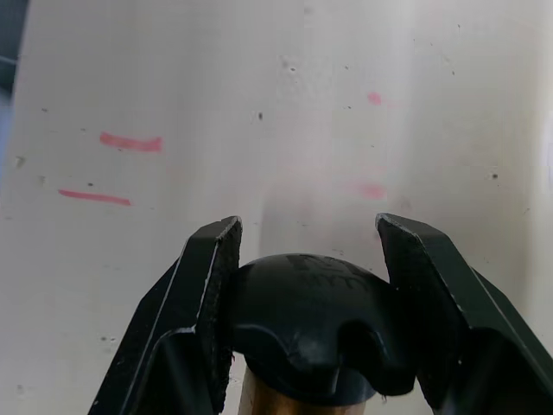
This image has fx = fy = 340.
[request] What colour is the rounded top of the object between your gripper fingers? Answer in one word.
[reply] Black
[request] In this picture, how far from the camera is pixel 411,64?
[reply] 13.8 cm
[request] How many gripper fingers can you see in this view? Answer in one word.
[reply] Two
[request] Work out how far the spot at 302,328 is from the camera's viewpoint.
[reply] 6.2 cm
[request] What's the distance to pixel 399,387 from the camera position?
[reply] 6.2 cm
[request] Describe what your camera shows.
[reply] My two dark gripper fingers are on either side of an object with a glossy, rounded black top and a brownish part below it. Behind it is a pale, whitish surface with small dark specks. There are also a few pink or red marks on that surface, including two short strokes on the left.
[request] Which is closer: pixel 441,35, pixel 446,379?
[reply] pixel 446,379
